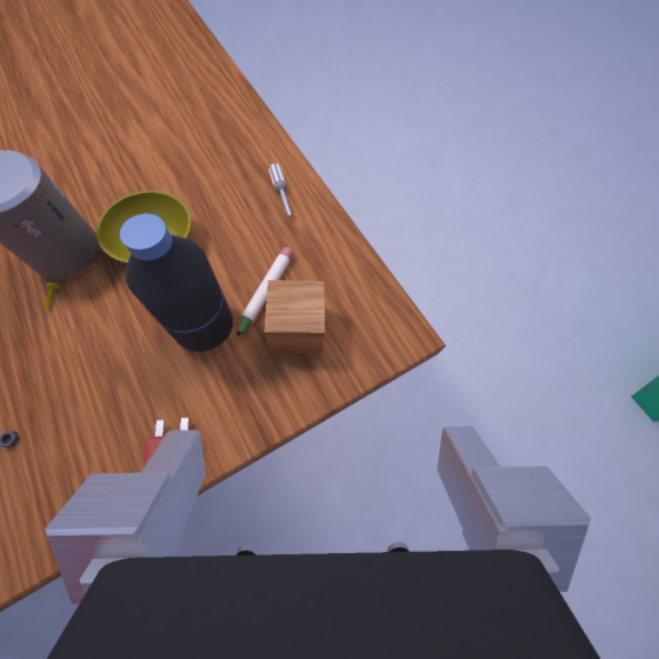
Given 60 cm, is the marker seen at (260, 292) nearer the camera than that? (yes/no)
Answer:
yes
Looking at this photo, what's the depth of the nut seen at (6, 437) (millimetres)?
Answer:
327
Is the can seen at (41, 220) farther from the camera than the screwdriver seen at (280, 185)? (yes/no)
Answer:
no
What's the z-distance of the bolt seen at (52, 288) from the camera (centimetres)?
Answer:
38.5
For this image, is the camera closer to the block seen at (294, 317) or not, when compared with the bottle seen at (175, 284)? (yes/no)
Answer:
no
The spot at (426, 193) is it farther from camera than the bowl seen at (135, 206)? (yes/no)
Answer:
yes
